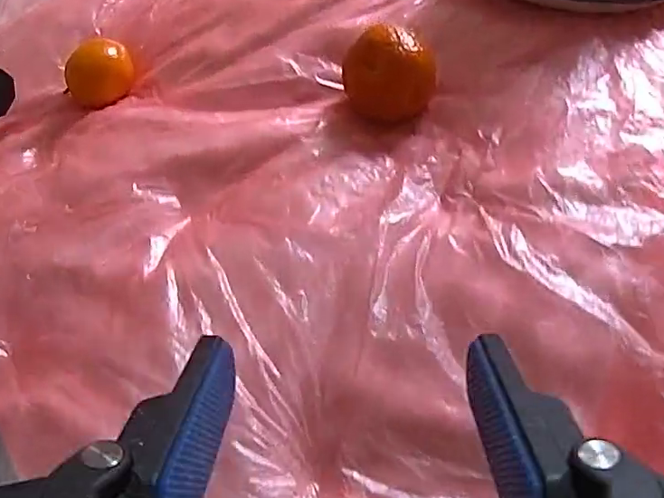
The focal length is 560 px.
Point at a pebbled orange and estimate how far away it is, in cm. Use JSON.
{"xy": [389, 71], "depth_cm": 24.2}
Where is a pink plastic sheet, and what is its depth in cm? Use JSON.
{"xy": [594, 194], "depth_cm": 20.4}
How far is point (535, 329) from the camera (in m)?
0.183
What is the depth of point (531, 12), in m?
0.274
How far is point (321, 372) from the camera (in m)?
0.189
